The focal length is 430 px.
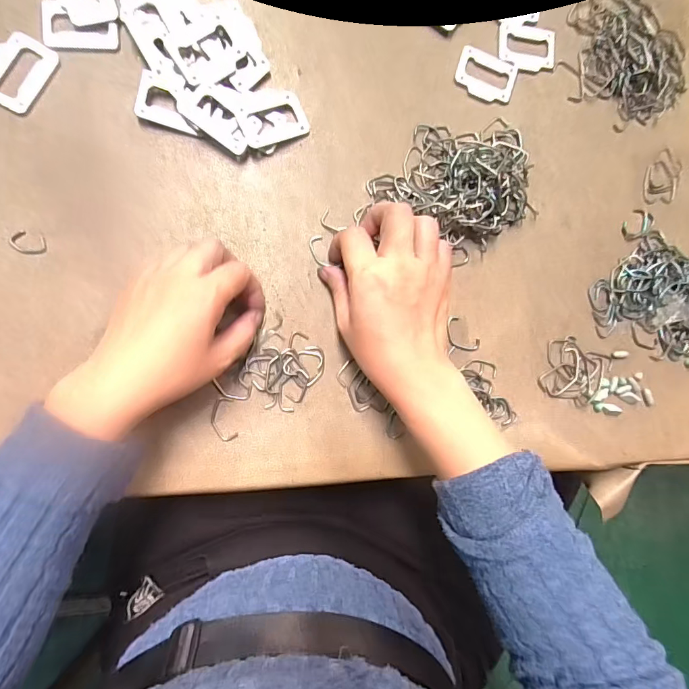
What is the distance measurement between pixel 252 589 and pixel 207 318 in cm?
18.4

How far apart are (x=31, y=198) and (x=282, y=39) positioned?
22.4 cm

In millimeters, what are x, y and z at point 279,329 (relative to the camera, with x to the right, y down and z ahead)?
(-49, -11, 326)

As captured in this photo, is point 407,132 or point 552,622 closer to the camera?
point 552,622

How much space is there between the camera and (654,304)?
14.40 inches

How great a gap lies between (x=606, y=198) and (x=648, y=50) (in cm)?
13.2

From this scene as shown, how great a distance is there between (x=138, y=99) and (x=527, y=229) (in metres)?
0.320

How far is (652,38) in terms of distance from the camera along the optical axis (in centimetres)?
38.0

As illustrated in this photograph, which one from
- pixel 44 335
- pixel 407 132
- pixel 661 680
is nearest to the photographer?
pixel 661 680

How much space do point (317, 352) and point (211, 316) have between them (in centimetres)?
9.4

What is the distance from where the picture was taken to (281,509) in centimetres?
36.7

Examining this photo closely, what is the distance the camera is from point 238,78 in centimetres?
32.4

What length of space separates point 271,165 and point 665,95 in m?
0.355

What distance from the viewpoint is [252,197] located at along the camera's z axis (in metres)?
0.329

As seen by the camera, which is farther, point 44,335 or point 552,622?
point 44,335

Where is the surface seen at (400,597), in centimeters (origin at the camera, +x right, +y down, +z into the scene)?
(4.2, 18.8, 31.7)

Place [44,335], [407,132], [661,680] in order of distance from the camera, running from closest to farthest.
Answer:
[661,680] < [44,335] < [407,132]

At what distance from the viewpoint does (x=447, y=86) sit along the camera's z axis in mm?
354

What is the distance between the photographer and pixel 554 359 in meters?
0.358

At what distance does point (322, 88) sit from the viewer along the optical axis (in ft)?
1.117

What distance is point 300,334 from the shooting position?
328 millimetres

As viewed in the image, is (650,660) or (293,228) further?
(293,228)

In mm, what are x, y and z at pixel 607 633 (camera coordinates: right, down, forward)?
(139, 153, 225)
